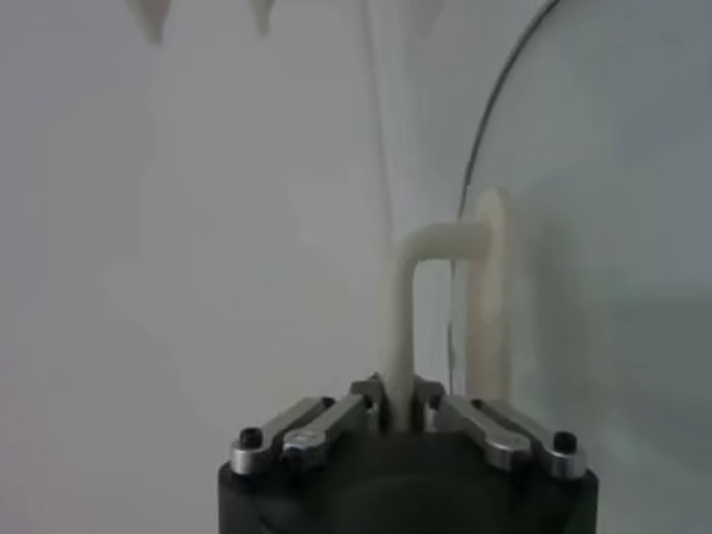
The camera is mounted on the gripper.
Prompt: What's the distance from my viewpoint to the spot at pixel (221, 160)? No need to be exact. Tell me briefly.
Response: Depth: 566 mm.

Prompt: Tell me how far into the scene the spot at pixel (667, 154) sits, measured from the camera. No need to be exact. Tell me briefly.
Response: 152 mm.

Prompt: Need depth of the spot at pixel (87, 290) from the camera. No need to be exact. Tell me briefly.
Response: Roughly 531 mm.

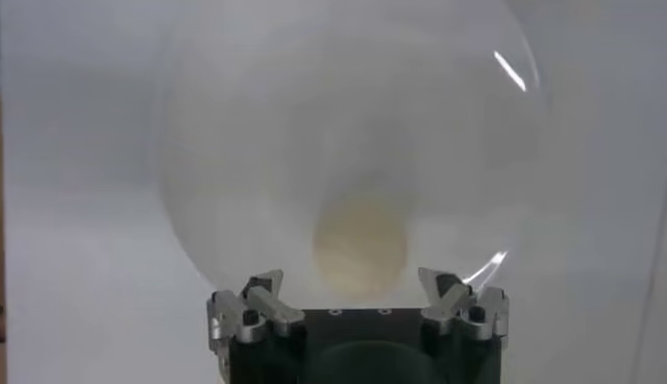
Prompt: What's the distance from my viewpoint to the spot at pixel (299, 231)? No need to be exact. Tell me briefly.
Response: Depth: 284 mm.

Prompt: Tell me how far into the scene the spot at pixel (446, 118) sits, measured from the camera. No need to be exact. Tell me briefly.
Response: 289 mm.

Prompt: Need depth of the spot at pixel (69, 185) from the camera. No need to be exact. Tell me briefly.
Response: Roughly 251 mm.

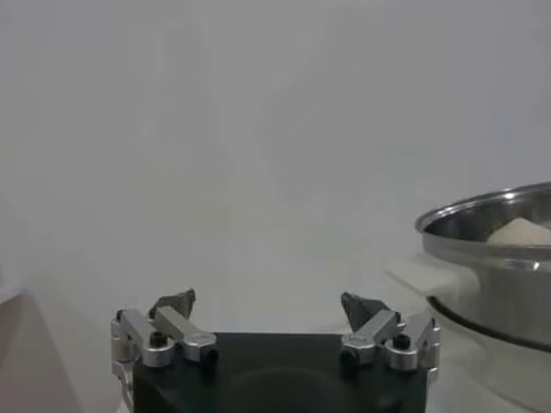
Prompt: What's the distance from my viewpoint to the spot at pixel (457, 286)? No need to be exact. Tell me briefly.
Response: Depth: 295 mm.

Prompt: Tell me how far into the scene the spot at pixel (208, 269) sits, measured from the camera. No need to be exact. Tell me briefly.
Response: 647 mm.

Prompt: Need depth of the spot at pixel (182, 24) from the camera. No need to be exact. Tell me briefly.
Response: Roughly 598 mm.

